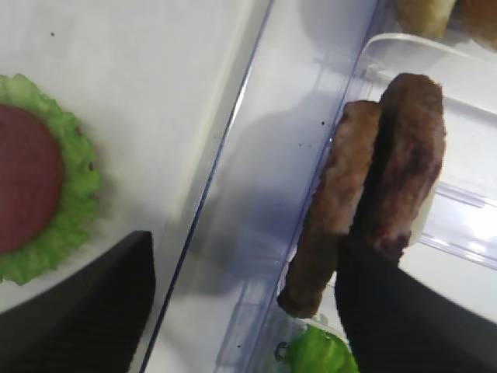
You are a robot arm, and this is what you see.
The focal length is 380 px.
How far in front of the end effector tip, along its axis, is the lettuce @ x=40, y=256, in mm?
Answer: 75 millimetres more.
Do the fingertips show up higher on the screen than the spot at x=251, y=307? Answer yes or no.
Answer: Yes.
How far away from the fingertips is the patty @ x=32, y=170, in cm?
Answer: Around 14.4 centimetres, I'd say.
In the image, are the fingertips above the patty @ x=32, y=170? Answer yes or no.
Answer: No.
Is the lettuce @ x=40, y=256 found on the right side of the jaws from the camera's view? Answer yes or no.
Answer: No.
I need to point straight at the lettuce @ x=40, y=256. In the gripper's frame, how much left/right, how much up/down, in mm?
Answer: It's 115 millimetres to the left and 51 millimetres down in the gripper's frame.
